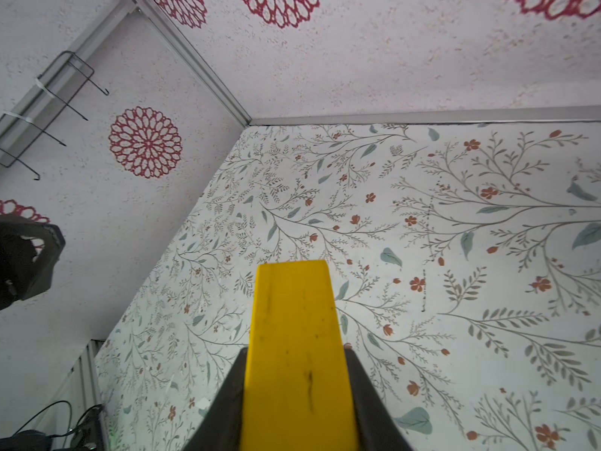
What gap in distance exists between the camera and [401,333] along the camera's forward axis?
286mm

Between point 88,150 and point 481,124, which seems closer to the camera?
point 481,124

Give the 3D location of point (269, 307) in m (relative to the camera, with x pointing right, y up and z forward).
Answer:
(-0.011, -0.027, 0.088)

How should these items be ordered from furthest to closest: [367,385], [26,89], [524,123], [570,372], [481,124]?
[26,89], [481,124], [524,123], [570,372], [367,385]

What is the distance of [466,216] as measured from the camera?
0.303 meters

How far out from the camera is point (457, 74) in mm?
362

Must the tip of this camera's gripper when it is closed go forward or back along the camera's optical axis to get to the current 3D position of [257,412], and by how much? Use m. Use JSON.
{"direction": "back", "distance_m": 0.029}

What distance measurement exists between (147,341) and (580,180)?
728 millimetres

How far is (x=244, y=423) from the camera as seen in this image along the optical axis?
65 mm

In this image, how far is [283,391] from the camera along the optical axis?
0.070 meters

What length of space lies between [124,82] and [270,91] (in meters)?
0.351

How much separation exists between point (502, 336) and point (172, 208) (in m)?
0.773

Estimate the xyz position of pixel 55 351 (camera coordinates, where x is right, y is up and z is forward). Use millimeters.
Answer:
(-620, -297, 638)

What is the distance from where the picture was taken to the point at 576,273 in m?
0.230

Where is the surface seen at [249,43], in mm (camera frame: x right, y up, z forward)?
(-110, 364, 527)

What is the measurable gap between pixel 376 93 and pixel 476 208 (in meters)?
0.275

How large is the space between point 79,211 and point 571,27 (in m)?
0.900

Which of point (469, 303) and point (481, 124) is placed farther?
point (481, 124)

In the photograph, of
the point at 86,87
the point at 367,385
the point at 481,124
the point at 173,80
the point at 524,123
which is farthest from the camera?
the point at 173,80

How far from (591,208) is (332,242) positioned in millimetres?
278

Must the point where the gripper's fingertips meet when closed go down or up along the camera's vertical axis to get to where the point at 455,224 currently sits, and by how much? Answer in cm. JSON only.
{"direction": "up", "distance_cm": 4.9}

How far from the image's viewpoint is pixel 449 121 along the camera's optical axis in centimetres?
38.1

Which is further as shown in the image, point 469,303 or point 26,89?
point 26,89

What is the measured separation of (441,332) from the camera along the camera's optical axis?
0.873 ft

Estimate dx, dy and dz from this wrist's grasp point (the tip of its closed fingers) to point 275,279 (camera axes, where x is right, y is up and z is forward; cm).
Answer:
(-0.8, 2.9, 0.1)

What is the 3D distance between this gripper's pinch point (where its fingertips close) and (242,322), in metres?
0.354

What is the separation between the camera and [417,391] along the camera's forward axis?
25.5 centimetres
